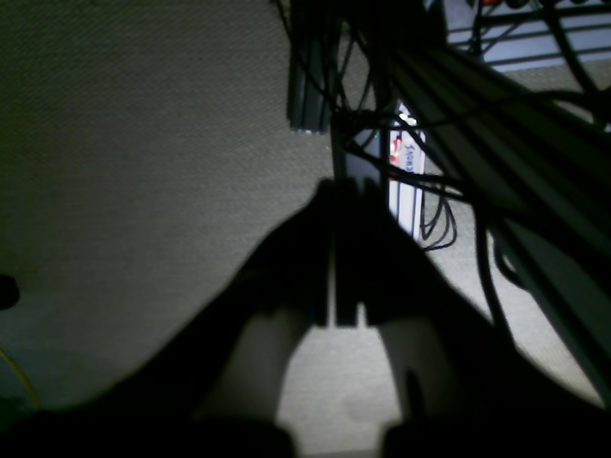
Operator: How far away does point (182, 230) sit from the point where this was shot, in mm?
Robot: 761 millimeters
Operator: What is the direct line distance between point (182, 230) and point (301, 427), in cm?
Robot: 93.6 centimeters
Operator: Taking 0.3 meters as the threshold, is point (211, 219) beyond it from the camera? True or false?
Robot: True
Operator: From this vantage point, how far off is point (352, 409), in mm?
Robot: 1203 millimeters
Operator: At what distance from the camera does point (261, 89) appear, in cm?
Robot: 58.0 centimeters
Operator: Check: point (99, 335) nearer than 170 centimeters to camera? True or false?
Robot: True
